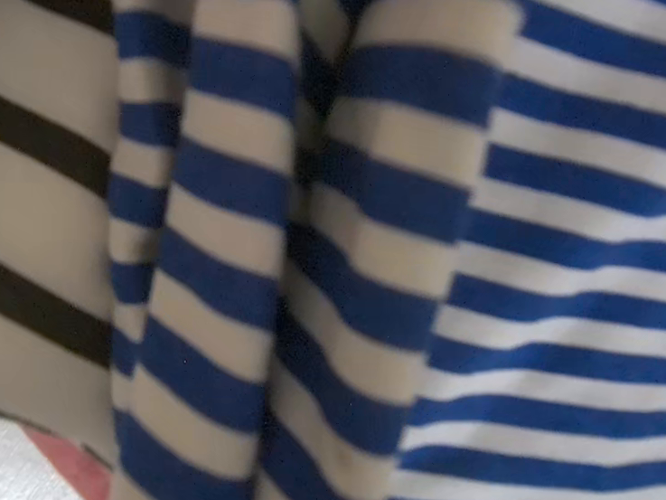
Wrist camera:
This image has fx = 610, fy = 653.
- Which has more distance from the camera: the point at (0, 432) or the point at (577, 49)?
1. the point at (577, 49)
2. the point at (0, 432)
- 2
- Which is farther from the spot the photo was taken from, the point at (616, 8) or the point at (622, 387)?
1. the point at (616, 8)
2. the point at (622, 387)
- 2
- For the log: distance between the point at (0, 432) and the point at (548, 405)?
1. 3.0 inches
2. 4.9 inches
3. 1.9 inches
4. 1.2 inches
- 2
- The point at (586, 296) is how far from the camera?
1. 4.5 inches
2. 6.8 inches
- 1
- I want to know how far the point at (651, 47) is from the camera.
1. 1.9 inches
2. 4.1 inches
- 2
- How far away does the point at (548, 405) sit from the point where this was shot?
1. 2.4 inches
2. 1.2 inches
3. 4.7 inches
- 3
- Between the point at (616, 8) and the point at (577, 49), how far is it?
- 0.3 inches
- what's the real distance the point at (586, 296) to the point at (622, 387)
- 0.8 inches
